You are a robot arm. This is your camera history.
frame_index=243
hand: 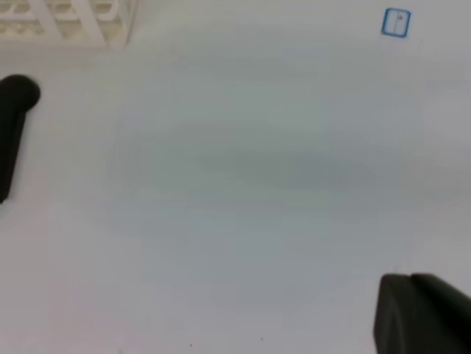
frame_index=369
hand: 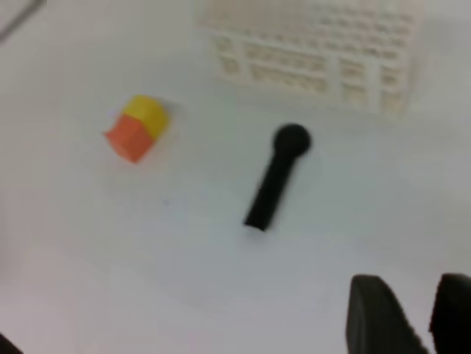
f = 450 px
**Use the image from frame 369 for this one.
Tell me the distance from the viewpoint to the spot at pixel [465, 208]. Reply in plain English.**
The camera sees the spot at pixel [465, 208] at a depth of 34.9 cm.

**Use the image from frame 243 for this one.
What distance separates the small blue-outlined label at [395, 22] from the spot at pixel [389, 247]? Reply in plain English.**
Between the small blue-outlined label at [395, 22] and the spot at pixel [389, 247], the distance is 27.2 cm.

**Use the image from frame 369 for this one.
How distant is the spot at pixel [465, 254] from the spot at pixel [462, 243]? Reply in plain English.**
The vector from the spot at pixel [462, 243] to the spot at pixel [465, 254] has a length of 0.9 cm.

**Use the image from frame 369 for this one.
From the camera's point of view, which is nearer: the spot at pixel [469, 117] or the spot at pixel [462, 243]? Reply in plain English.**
Comparing the spot at pixel [469, 117] and the spot at pixel [462, 243], the smaller distance from the camera belongs to the spot at pixel [462, 243].

